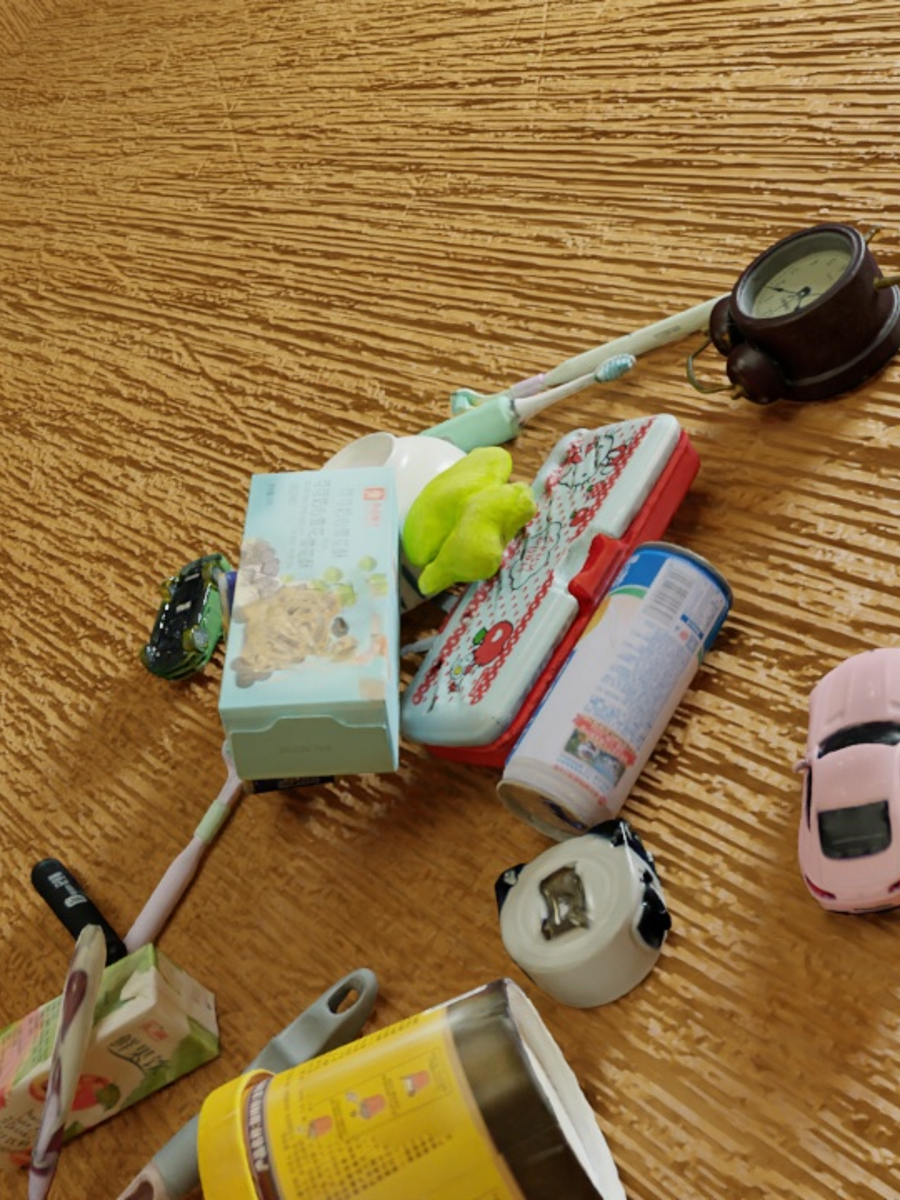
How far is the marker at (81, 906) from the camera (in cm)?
79.4
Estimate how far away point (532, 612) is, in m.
0.719
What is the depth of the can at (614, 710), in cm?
67.9
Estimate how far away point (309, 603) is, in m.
0.710
